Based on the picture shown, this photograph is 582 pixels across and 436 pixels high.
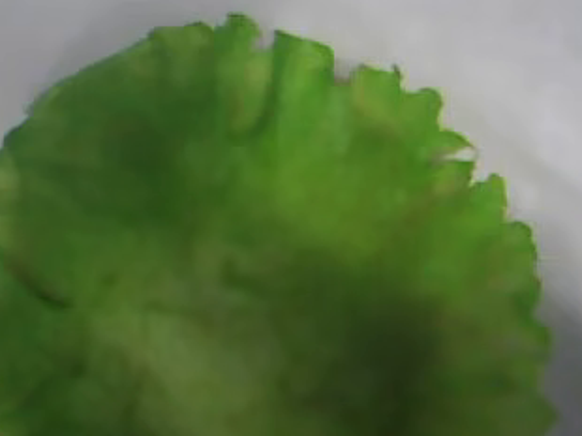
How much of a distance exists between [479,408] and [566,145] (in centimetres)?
5.1

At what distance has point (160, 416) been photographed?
0.549 ft

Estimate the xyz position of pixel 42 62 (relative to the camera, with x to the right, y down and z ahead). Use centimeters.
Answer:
(-5.5, -3.4, 20.2)

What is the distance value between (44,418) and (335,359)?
0.181 feet

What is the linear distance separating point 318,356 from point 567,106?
0.064 m

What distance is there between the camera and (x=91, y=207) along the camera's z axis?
174mm

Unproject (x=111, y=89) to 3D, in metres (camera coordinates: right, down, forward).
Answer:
(-0.035, -0.025, 0.177)

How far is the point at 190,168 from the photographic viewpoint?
0.555 ft

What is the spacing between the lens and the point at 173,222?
16.9 centimetres

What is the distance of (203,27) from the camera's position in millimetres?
179

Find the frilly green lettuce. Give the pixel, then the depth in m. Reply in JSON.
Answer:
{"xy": [248, 352], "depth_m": 0.163}

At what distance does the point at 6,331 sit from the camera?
0.570 ft

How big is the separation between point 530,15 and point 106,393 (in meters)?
0.105

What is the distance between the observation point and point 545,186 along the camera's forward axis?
0.167 meters

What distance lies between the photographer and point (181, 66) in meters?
0.174

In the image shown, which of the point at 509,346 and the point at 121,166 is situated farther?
the point at 121,166
